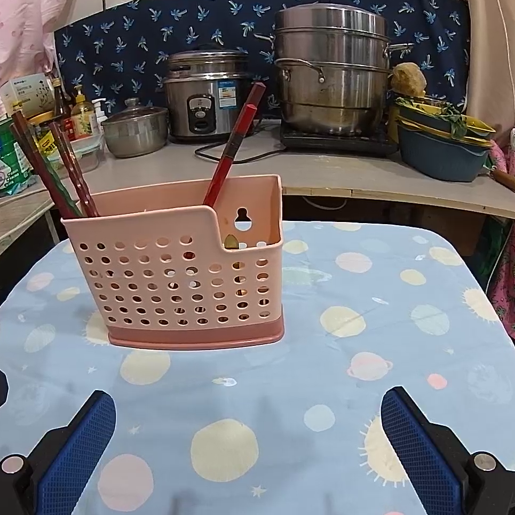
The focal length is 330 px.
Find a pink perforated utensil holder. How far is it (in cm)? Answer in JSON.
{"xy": [165, 284], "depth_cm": 27.5}
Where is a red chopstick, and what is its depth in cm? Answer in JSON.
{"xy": [257, 91], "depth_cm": 18.6}
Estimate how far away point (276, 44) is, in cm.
60.4
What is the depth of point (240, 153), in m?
0.71
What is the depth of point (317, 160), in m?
0.66
